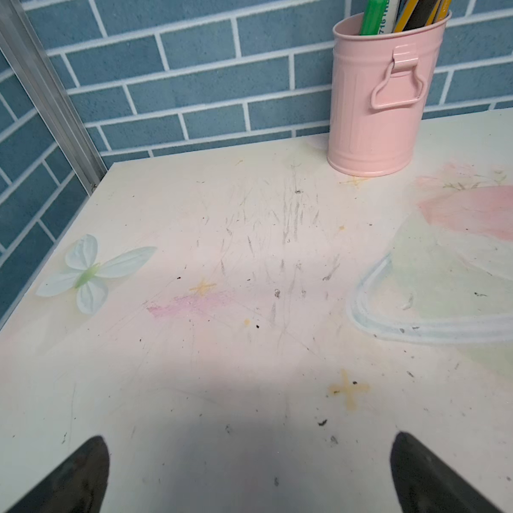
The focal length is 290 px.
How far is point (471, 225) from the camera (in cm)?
24.9
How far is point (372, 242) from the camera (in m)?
0.256
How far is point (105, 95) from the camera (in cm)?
40.1
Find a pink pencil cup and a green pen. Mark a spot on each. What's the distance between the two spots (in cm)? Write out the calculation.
Pink pencil cup: at (382, 66), depth ≈ 24.7 cm
Green pen: at (373, 16), depth ≈ 22.9 cm
Offset across the image ≈ 2.9 cm
Depth offset = 24.7 - 22.9 = 1.8 cm
Total distance = √(offset across the image² + depth offset²) = √(2.9² + 1.8²) = 3.4 cm
